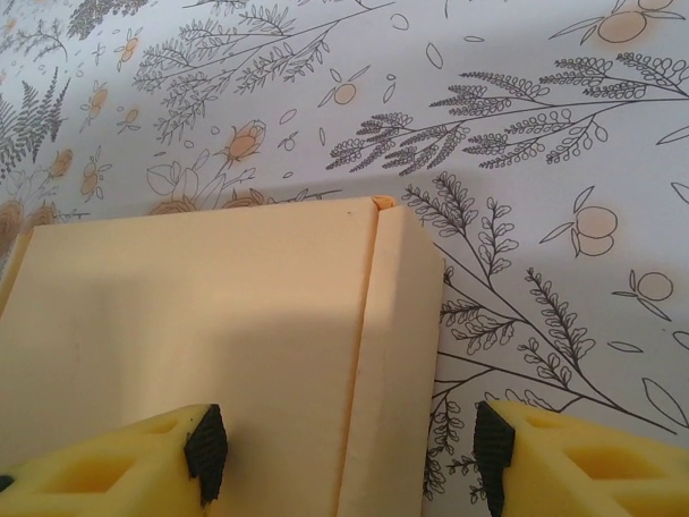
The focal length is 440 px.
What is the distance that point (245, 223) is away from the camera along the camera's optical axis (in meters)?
0.110

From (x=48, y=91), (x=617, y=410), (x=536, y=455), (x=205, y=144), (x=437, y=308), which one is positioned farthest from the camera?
(x=48, y=91)

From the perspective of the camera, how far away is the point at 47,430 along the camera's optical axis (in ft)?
0.404

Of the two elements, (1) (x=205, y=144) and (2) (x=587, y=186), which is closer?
(2) (x=587, y=186)

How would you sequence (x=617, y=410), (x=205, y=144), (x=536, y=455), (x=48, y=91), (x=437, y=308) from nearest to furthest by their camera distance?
(x=536, y=455) < (x=617, y=410) < (x=437, y=308) < (x=205, y=144) < (x=48, y=91)

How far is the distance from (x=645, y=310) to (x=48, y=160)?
0.304 meters

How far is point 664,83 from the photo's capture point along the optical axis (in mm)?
114

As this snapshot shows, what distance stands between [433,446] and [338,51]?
147mm

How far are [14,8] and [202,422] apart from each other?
470 mm

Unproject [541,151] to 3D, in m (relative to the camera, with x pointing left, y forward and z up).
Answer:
(-0.056, 0.124, 0.030)

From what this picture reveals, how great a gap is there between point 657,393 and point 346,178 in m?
0.106

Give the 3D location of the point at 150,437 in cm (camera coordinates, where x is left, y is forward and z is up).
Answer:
(3.3, 7.5, -3.0)

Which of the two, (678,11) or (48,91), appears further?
(48,91)

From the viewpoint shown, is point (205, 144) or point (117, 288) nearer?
point (117, 288)

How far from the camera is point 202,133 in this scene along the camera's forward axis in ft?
0.656

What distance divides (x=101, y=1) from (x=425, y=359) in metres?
0.334

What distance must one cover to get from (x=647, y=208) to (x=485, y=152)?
4.5 centimetres

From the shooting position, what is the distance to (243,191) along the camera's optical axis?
0.176 metres

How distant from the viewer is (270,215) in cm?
10.7

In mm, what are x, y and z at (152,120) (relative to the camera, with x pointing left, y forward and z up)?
(98, 223, 70)

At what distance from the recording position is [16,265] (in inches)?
5.96

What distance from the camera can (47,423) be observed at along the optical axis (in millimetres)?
124

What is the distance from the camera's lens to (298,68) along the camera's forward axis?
0.183 meters
